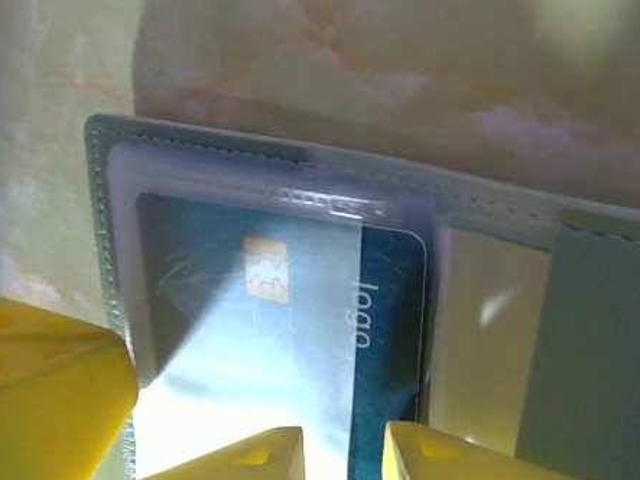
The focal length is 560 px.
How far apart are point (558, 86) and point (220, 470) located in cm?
6.8

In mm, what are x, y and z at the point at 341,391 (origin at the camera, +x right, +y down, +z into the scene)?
(4, 27, 100)

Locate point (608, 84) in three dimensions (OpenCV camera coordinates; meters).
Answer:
(0.036, -0.020, 0.069)

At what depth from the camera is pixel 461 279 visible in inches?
3.28

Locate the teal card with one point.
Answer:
(304, 272)

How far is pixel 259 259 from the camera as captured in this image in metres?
0.102

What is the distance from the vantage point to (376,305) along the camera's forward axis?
0.091 meters

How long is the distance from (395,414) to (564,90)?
5.7 centimetres

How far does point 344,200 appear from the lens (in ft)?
0.296

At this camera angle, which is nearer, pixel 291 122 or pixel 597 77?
pixel 597 77

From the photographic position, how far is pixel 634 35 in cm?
6.6

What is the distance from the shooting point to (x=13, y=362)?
0.105 meters

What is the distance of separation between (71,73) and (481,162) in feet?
0.343

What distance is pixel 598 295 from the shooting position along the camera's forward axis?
0.072m

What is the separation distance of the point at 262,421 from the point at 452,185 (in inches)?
2.50

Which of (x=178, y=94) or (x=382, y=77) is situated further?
(x=178, y=94)

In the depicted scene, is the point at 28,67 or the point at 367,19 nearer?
the point at 367,19

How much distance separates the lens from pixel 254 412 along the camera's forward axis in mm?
115
